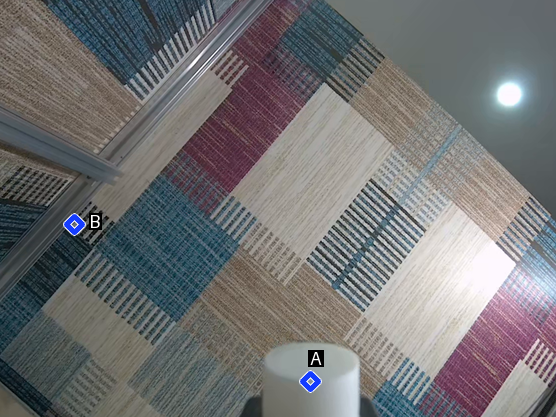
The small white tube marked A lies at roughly seven centimetres from the camera.
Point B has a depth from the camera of seventy-one centimetres.
